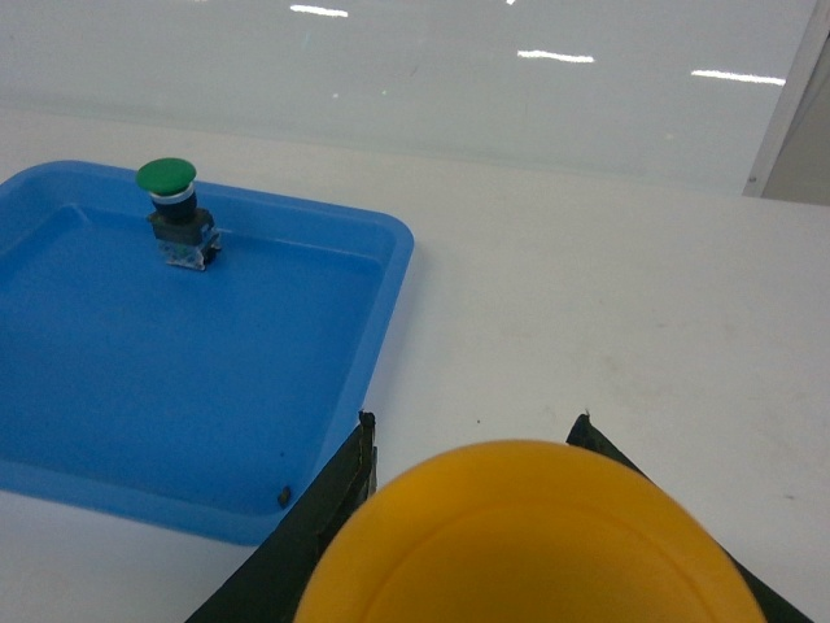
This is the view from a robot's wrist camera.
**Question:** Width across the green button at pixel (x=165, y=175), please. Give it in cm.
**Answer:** Approx. 3.8 cm

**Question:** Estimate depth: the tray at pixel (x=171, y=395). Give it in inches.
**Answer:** Approx. 12.3 in

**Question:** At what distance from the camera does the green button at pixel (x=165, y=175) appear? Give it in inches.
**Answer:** Approx. 13.4 in

